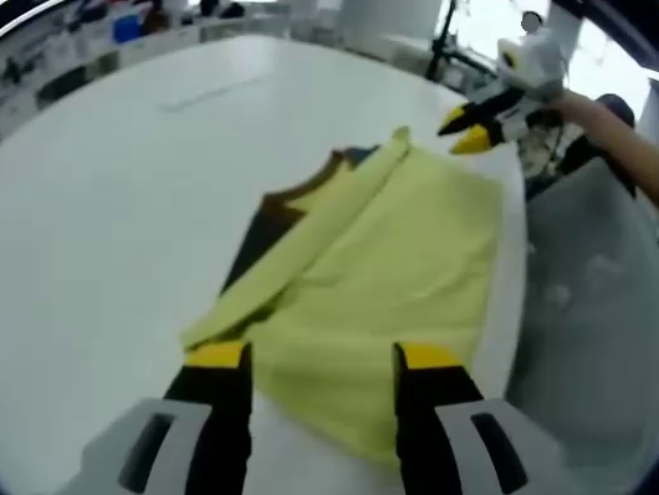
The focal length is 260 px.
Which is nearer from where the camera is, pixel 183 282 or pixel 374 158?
pixel 183 282

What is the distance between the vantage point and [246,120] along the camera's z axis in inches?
13.61

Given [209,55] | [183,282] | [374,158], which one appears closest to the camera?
[183,282]

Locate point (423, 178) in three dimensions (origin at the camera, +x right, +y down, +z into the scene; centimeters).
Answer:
(11.6, -8.4, 30.4)

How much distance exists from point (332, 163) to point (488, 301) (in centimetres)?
22.5

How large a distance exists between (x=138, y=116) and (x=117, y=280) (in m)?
0.34

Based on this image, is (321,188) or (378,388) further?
(321,188)

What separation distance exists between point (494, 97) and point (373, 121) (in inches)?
8.10

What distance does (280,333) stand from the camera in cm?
16.7

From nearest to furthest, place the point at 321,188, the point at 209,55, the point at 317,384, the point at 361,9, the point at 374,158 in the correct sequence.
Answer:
the point at 317,384, the point at 321,188, the point at 374,158, the point at 209,55, the point at 361,9

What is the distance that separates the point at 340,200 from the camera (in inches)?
10.05

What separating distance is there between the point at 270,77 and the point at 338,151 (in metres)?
0.33

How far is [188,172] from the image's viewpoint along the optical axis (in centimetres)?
25.7

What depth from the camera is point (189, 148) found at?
28.5 cm

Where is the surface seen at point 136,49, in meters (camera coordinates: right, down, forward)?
(-1.502, -1.529, 1.188)

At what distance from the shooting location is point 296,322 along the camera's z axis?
0.570ft

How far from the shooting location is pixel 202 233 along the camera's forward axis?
211 millimetres

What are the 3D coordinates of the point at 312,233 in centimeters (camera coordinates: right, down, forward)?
(-1.4, -1.2, 22.4)

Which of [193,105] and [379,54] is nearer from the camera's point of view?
[193,105]

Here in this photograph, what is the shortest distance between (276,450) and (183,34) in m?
2.62

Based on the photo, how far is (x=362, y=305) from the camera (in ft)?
0.62

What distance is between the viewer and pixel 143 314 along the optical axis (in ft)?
0.52

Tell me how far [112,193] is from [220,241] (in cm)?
16.3
